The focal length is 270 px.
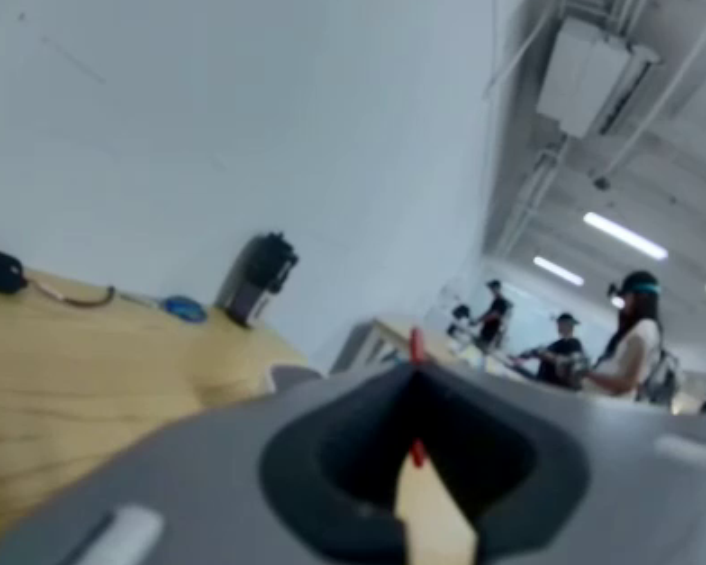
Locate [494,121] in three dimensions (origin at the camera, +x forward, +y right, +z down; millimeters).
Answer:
(1427, 916, -1062)

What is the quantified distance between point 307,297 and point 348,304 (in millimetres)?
311

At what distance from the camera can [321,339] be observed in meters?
1.08

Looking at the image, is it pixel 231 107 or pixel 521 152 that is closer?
pixel 231 107

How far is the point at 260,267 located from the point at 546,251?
19.249ft

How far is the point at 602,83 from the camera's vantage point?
991 mm

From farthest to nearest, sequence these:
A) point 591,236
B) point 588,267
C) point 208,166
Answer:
point 588,267 → point 591,236 → point 208,166

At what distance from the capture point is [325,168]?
23.03 inches

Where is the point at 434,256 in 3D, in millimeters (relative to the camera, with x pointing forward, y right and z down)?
(1949, 604, -185)

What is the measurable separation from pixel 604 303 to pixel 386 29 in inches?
258.34

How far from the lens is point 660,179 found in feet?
5.46

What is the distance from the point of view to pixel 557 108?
56.75 inches

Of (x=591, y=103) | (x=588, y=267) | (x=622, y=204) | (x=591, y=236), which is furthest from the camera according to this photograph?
(x=588, y=267)

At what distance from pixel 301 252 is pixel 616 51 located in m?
2.06

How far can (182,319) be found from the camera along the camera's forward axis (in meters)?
0.45

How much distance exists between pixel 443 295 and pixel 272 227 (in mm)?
2987

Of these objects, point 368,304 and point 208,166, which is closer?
point 208,166

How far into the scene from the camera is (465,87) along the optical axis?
0.86 metres

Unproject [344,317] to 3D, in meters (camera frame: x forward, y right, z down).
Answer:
(1.160, -0.035, 0.147)

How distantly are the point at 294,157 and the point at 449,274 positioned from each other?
2797mm

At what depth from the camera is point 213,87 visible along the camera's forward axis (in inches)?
12.23

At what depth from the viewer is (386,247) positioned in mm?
1120

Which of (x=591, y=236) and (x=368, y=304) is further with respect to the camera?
(x=591, y=236)
